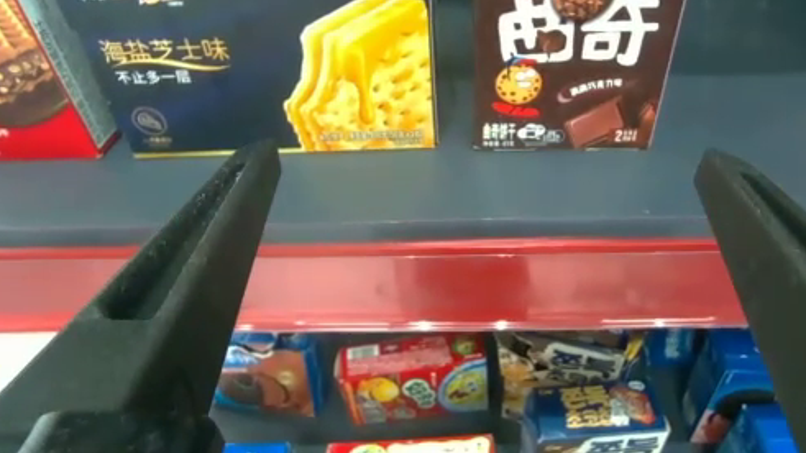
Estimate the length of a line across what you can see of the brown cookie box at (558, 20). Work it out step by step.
True size ≈ 8.7 cm
Edges: (476, 20), (678, 20)
Apparent size = 678 − 476 = 202 px
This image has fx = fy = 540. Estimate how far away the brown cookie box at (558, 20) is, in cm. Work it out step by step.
Distance = focal length × true size ÷ apparent size = 540 × 8.7 ÷ 202 = 23.3 cm
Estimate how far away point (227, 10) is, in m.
0.233
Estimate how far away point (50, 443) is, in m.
0.061
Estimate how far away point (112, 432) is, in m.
0.064
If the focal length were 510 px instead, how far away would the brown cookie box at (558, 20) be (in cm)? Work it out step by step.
Distance = focal length × true size ÷ apparent size = 510 × 8.7 ÷ 202 = 22.0 cm
